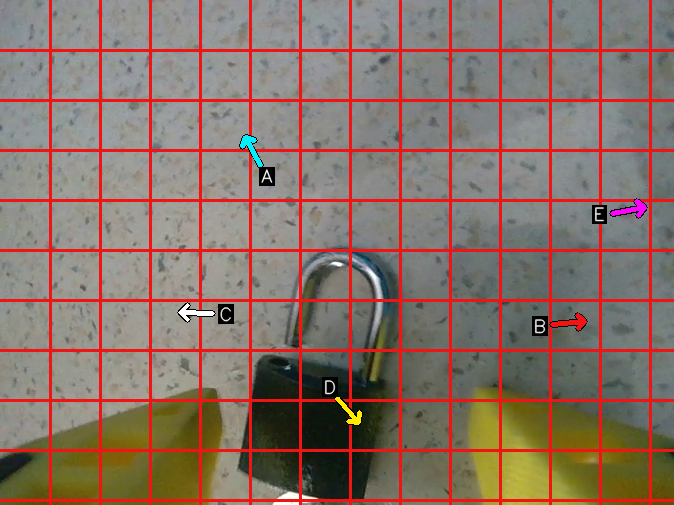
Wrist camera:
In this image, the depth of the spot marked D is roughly 0.095 m.
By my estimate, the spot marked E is 0.084 m from the camera.
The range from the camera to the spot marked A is 0.118 m.
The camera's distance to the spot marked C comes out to 0.125 m.
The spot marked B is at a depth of 0.088 m.
